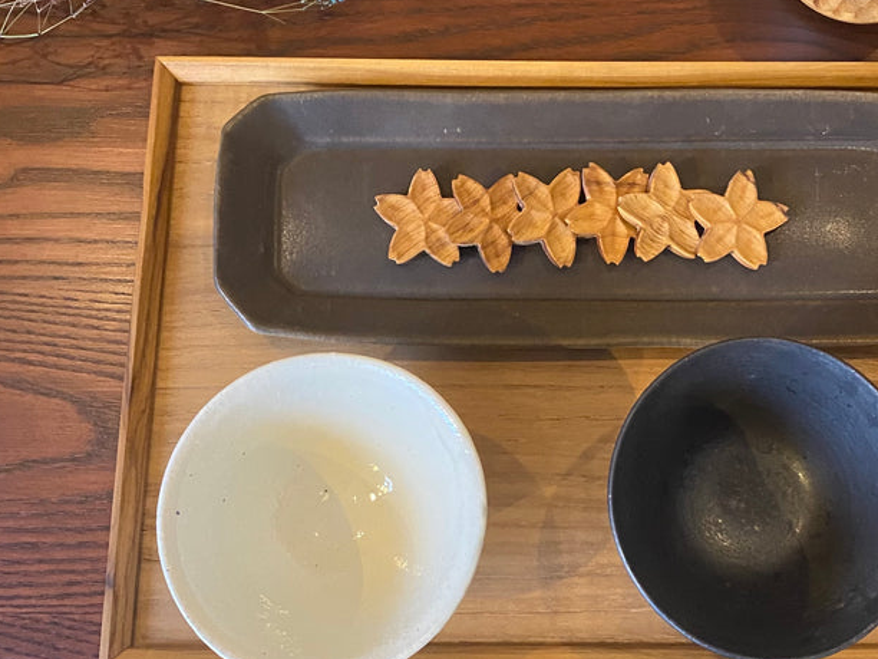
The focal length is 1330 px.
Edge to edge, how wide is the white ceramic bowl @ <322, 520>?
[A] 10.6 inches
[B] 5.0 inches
B

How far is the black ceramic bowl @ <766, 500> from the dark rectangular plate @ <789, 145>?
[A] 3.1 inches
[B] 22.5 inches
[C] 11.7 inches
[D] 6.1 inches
D

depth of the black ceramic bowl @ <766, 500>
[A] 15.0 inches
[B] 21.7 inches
B

